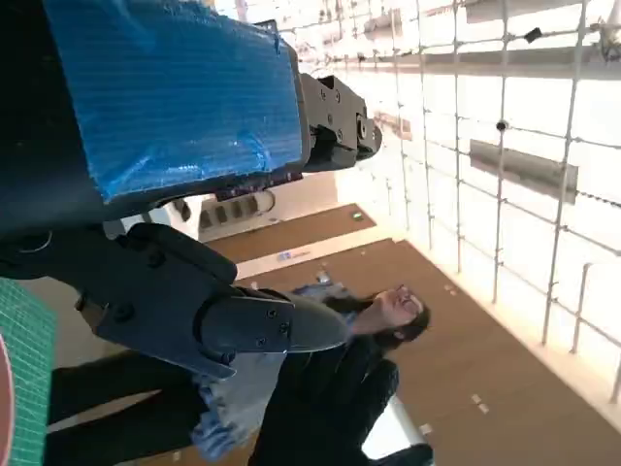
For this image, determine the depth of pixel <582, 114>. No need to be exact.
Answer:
229 centimeters.
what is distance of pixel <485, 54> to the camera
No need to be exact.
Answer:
291 centimeters.
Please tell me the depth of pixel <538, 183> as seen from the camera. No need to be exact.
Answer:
274 centimeters.
